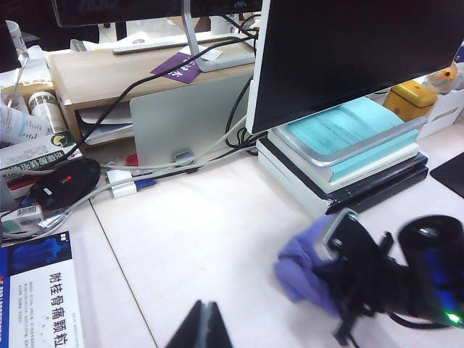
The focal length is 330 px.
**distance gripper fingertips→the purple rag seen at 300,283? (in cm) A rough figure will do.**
39

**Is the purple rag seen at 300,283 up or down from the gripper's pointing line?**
down

